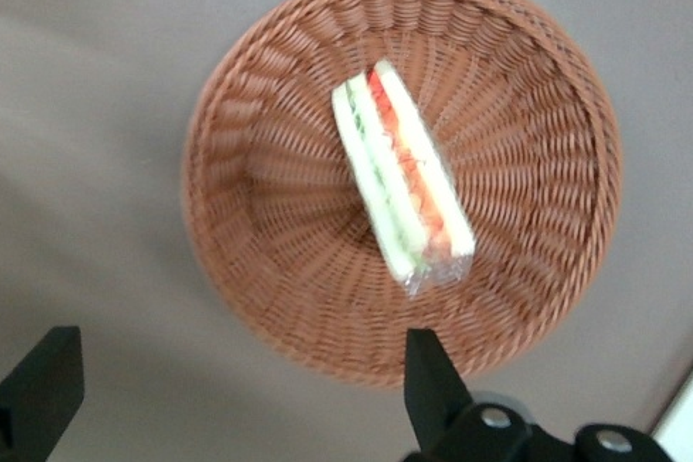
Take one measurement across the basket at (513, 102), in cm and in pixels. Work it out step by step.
Real size: about 29.2 cm
Opposite edges: (185, 206), (618, 143)
Apparent size = sqrt((618 - 185)^2 + (206 - 143)^2) = 438 px
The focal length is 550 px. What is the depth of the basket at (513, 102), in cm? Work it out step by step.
Distance from the camera = focal length * real size / apparent size = 550 * 29.2 / 438 = 36.7 cm
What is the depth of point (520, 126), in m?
0.399
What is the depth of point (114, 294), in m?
0.462
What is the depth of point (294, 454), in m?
0.478
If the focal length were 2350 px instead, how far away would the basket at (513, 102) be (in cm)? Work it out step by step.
Distance from the camera = focal length * real size / apparent size = 2350 * 29.2 / 438 = 156.7 cm
